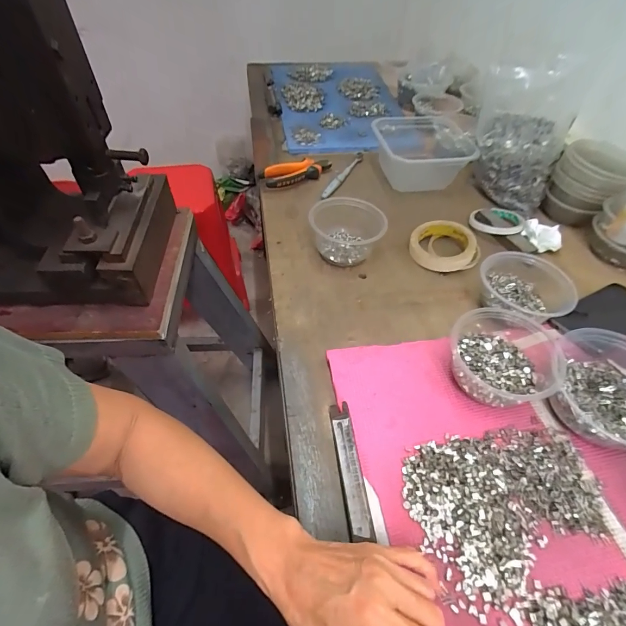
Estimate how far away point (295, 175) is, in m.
0.683
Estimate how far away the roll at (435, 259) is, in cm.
57.9
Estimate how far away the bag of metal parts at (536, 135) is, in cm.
64.4
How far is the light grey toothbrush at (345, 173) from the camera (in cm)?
70.7
